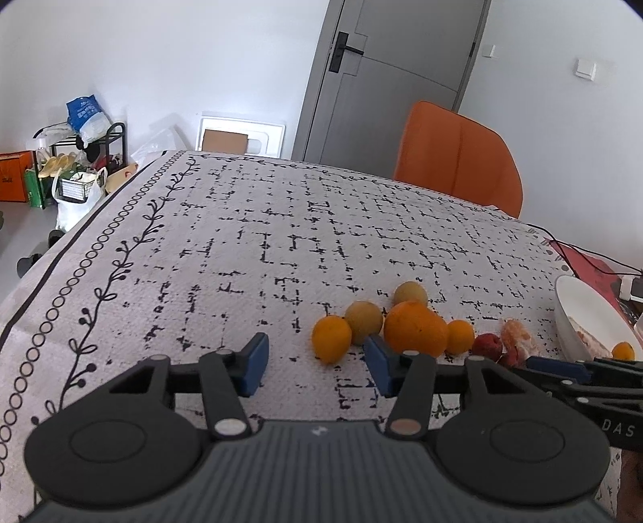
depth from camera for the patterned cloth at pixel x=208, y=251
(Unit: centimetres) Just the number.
22.1
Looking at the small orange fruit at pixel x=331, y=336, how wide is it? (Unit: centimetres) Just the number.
2.6
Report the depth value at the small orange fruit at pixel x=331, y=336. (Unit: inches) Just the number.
6.5
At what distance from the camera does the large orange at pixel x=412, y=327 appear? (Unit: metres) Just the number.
0.168
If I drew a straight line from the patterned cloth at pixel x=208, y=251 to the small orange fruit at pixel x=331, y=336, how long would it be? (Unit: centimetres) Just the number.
12.0
